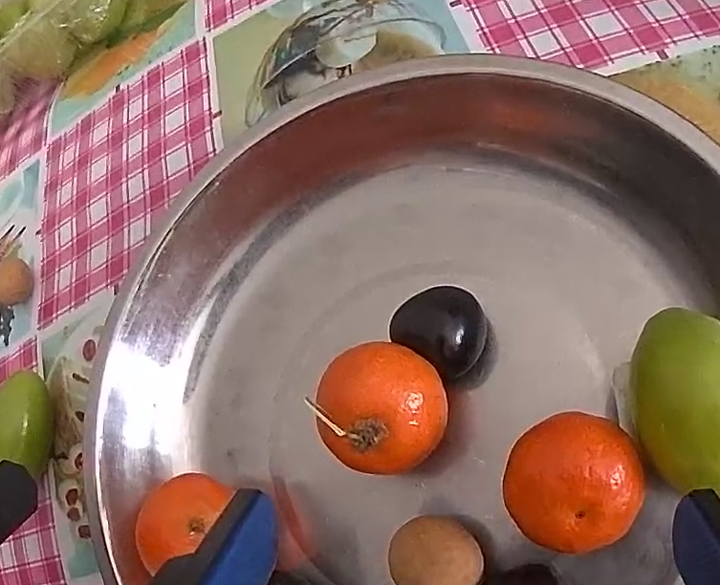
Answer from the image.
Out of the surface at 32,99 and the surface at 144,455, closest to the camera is the surface at 144,455.
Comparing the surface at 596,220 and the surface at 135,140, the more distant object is the surface at 135,140.
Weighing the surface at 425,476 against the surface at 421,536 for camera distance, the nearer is the surface at 421,536.
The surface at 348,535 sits 7 in from the camera.
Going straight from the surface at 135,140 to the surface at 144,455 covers 7 in.
